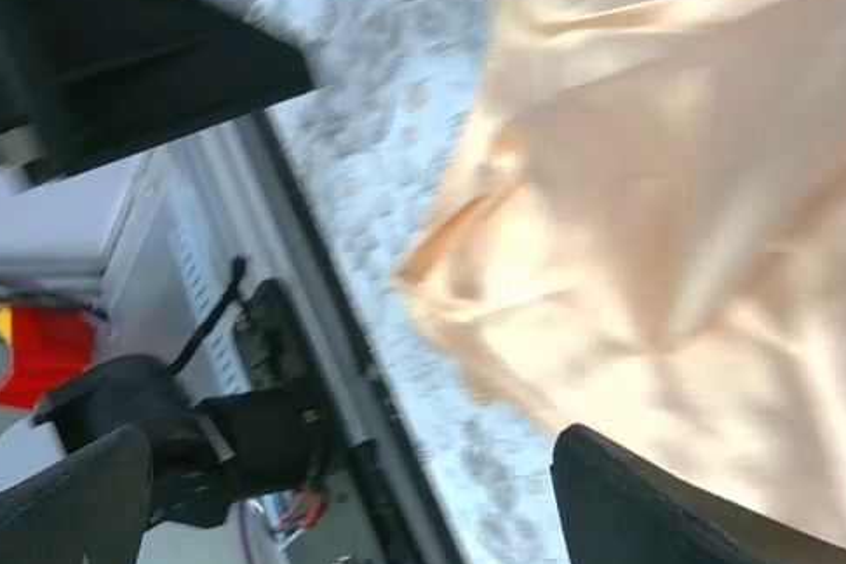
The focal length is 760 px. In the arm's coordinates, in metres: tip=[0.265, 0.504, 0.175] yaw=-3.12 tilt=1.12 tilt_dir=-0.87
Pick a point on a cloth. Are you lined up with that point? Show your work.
Cloth: pixel (745, 265)
Spot straight below the gripper: (759, 367)
Gap right in the picture ≈ -0.005 m
Gap up in the picture ≈ 0.034 m
Picture right, in the arm's axes = (cos(yaw), sin(yaw)) = (cos(-3.12), sin(-3.12)) = (-1.000, -0.022)
Picture up, in the arm's axes = (-sin(yaw), cos(yaw)) = (0.022, -1.000)
Move = gap right × picture right + gap up × picture up = -0.005 × (-1.000, -0.022) + 0.034 × (0.022, -1.000) = (0.006, -0.034) m
Goal = tip + move = (0.265, 0.504) + (0.006, -0.034) = (0.271, 0.470) m
Distance to move = √(0.006² + (-0.034)²) = 0.035 m
Lined up (within 0.02 m)? 0.035 ≥ 0.02, so no
